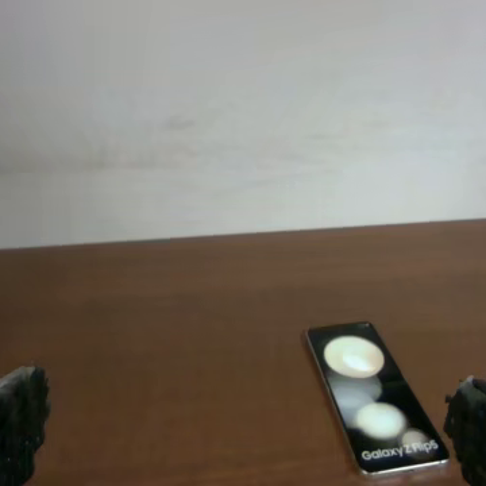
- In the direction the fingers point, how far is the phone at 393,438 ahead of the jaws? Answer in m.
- Approximately 0.168 m
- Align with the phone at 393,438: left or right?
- Right
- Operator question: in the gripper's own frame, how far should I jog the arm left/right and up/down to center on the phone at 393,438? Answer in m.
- 0.106 m to the right / 0.212 m down
